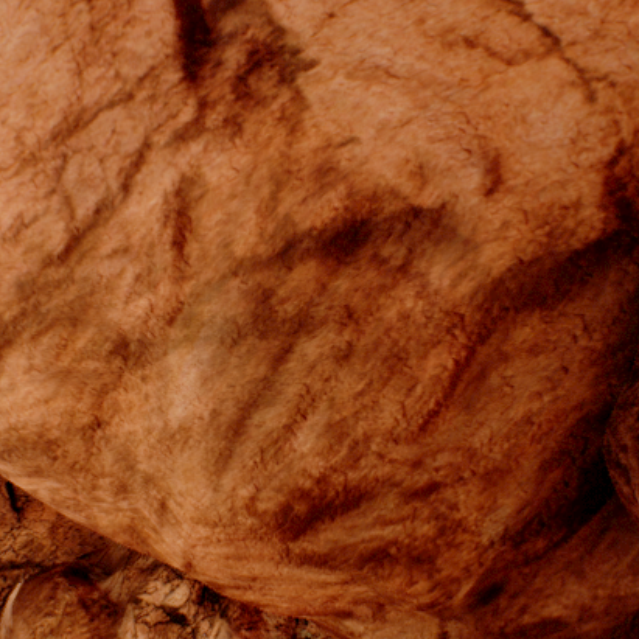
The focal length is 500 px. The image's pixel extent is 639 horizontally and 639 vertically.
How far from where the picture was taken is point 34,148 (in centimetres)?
508

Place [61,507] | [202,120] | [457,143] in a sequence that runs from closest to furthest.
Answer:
1. [457,143]
2. [202,120]
3. [61,507]

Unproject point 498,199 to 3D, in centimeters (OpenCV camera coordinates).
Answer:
(154, -101, 453)

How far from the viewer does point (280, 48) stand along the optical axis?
16.4 ft

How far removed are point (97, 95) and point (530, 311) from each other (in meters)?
4.59

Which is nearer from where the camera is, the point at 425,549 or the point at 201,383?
the point at 201,383

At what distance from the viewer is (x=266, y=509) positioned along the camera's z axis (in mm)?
5138

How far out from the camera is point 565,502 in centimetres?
527

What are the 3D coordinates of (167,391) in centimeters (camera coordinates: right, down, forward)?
(-165, 79, 525)

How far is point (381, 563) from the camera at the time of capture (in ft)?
18.7

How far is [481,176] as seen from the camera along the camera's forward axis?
14.9 ft

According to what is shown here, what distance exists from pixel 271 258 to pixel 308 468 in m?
2.11

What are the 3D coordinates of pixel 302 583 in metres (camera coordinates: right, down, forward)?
(-0.23, 3.44, 6.12)

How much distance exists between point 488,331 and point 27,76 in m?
5.10

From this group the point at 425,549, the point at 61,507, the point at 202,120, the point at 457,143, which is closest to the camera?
the point at 457,143

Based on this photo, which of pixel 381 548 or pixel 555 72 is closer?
pixel 555 72

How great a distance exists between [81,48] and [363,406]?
14.5 feet

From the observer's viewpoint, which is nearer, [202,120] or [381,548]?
[202,120]

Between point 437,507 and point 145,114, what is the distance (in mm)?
5026

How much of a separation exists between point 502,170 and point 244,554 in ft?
16.4

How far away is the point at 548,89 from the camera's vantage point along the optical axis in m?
4.67

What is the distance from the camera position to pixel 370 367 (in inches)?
183

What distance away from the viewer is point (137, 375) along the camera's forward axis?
5.28 metres
